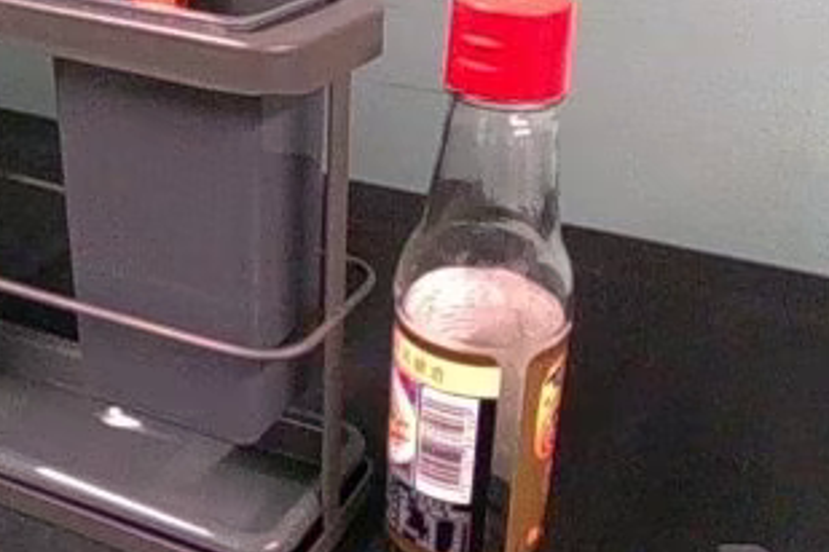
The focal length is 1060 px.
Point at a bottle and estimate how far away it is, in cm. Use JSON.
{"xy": [481, 274], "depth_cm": 26.6}
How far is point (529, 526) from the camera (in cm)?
30.0
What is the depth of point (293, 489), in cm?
31.4
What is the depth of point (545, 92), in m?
0.248
